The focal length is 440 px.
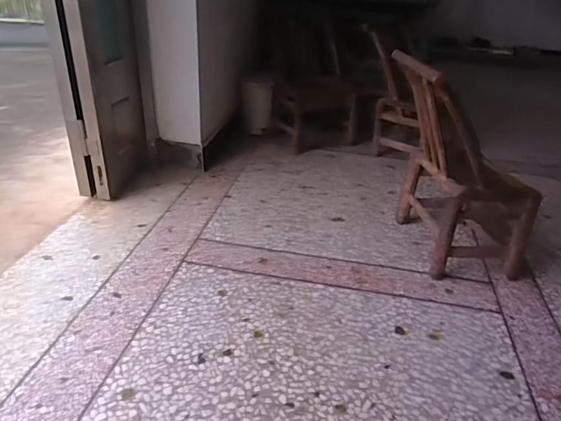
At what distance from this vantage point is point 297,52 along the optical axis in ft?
7.39

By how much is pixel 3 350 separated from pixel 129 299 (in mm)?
316

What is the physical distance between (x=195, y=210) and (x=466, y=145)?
3.224 ft

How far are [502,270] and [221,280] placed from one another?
907mm

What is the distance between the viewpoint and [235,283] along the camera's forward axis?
1324mm

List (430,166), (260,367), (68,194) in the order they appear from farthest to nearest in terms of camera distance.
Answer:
(68,194), (430,166), (260,367)

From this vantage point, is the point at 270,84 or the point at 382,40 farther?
the point at 270,84

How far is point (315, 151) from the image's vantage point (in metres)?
2.33

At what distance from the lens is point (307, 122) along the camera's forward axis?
91.14 inches

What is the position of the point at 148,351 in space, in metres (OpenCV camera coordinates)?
(-0.326, 0.347, 1.073)

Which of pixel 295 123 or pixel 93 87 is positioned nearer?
pixel 93 87

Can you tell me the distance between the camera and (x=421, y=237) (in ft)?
5.32

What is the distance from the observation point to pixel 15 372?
100.8 centimetres

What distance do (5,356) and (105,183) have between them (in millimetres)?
792

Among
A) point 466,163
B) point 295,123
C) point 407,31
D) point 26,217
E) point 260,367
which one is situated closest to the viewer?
point 260,367

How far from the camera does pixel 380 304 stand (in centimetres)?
127.9

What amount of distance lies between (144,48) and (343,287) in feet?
4.09

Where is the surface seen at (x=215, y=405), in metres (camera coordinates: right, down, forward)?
(-0.142, 0.428, 0.955)

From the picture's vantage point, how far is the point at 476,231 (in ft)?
5.35

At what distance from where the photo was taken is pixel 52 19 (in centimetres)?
144.2

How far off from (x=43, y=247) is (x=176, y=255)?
0.45 m

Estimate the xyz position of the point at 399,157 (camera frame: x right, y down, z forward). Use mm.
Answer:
(611, -271, 2237)

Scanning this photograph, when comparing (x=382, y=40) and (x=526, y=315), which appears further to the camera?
(x=382, y=40)
